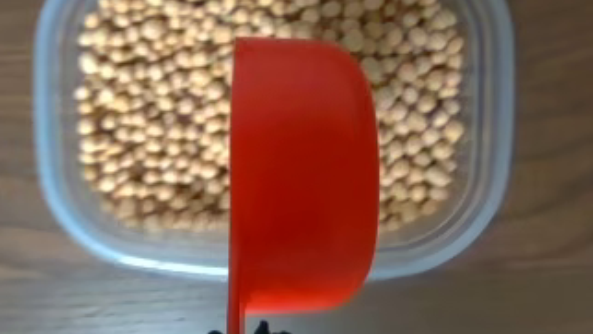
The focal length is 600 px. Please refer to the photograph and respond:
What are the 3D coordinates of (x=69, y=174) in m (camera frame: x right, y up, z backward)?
(-0.081, -0.003, -0.206)

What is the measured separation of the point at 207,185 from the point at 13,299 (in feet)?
0.431

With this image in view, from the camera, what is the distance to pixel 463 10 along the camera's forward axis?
0.208m

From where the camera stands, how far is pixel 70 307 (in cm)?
28.0

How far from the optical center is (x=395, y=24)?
0.216m

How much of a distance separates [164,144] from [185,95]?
0.020 m

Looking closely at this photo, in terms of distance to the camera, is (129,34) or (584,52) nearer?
(129,34)

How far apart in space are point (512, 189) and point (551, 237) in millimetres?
27

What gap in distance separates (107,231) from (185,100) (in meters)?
0.056

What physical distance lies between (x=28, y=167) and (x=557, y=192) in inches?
9.51

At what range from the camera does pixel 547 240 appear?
0.909 ft

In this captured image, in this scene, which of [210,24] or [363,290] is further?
[363,290]

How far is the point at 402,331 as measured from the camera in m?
0.280

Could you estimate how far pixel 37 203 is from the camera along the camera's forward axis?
27.5 cm

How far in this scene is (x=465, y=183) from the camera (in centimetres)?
21.2

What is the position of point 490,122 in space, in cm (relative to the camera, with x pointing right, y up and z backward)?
(6.3, 1.5, -20.6)

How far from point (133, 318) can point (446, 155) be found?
0.164m

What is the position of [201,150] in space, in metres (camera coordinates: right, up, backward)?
(-0.036, 0.006, -0.224)

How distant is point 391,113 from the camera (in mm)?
218

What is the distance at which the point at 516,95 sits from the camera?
0.891 ft

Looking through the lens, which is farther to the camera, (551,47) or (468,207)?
(551,47)
